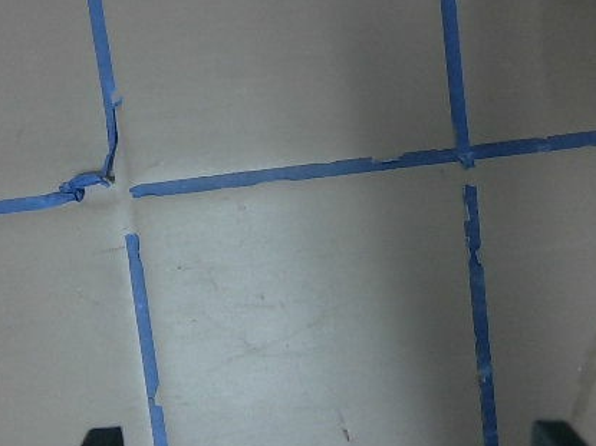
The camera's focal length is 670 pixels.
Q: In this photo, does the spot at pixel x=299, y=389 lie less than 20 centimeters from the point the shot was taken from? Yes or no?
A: no
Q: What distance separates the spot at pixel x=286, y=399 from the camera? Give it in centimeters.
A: approx. 48.6 centimeters
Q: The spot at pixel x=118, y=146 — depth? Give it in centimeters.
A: approx. 46.5 centimeters
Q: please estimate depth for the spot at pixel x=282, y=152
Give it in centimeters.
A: approx. 46.2 centimeters
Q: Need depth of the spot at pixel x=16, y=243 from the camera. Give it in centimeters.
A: approx. 47.6 centimeters
